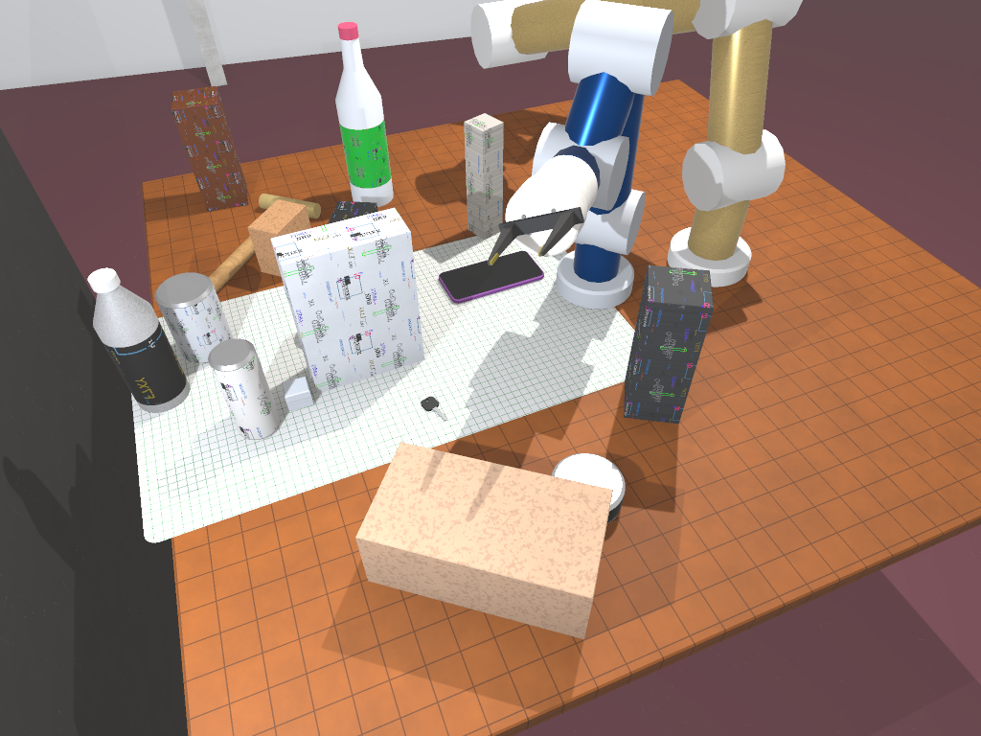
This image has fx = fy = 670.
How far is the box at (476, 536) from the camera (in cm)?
65.6
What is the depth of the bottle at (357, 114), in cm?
110.2
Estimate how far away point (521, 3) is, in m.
1.095
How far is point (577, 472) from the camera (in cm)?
77.9
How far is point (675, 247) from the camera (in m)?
1.082
